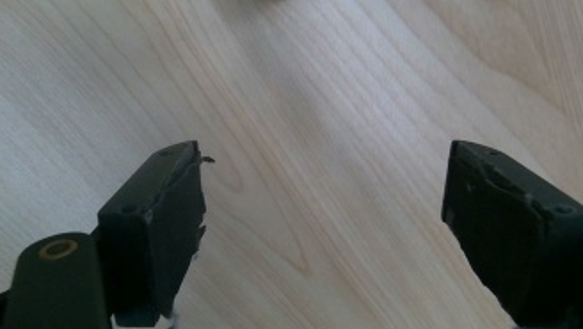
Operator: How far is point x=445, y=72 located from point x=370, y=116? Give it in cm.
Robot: 3.5 cm
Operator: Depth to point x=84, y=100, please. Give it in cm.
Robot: 13.5 cm
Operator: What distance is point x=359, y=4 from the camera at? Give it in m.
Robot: 0.140 m
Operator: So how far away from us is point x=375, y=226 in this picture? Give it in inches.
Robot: 6.6 in
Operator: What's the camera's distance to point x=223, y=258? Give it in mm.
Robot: 161 mm
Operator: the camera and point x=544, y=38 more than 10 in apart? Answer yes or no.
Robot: No
